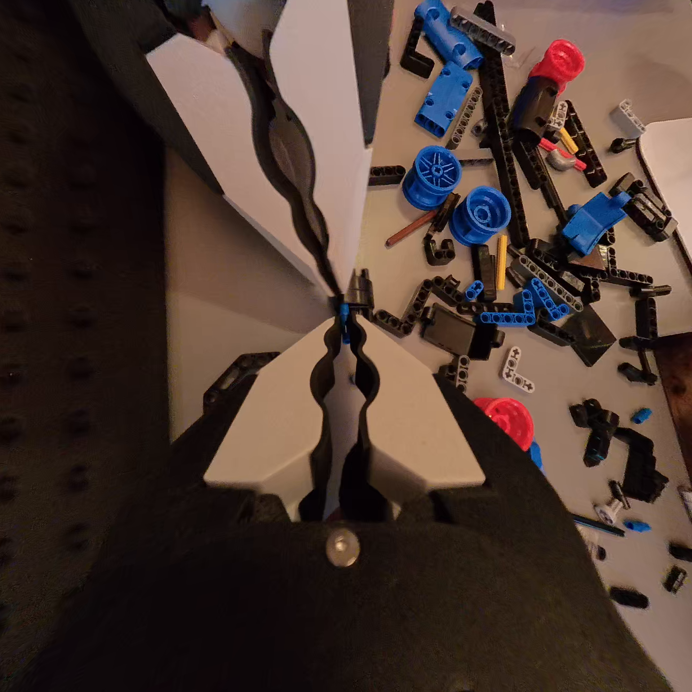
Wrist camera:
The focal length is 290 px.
Prompt: Estimate the distance from the camera to point (78, 295). Use cm. Roughly is fine.
Response: 12

Prompt: How far does point (326, 92) lie from the point of view of this shot? Use cm. Roughly is fine.
Response: 9

Prompt: From this vantage point, how far off is point (483, 323)? Use cm. Roughly is fine.
Response: 18

Prompt: Which is closer to the camera if you compare point (597, 369) and point (124, 408)?
Response: point (124, 408)

Prompt: From this vantage point, how far off is point (191, 454)? Use cm. Roughly is fine.
Response: 7

